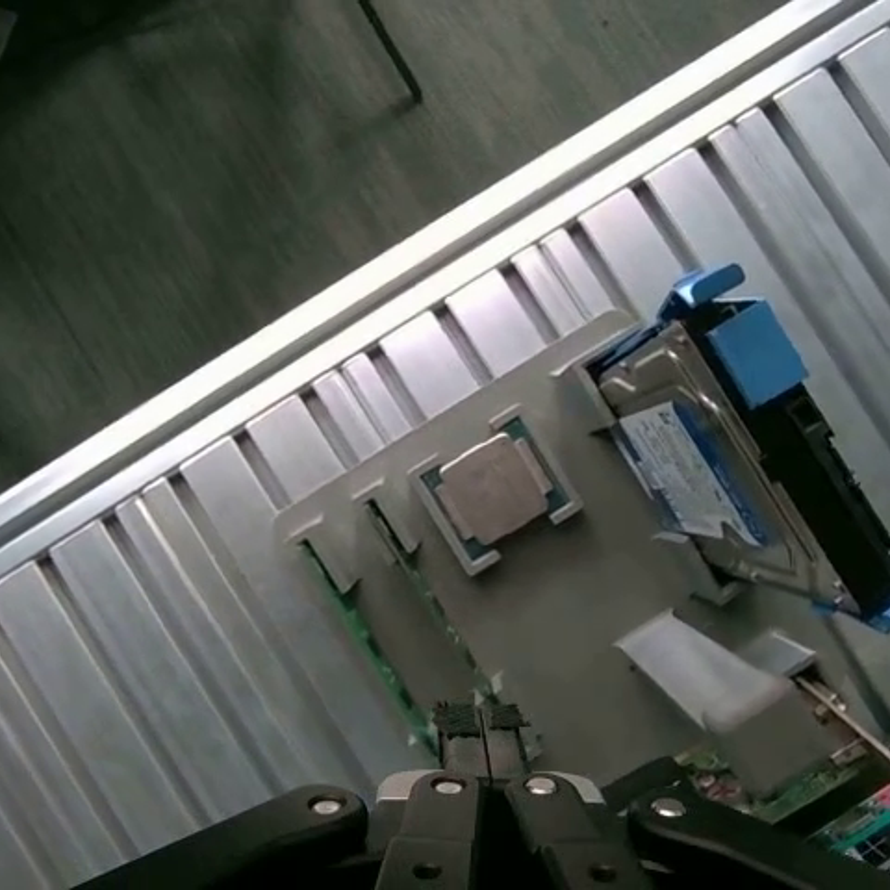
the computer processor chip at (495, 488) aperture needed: 0.05 m.
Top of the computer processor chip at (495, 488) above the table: 0.02 m.
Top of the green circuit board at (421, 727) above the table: 0.03 m.
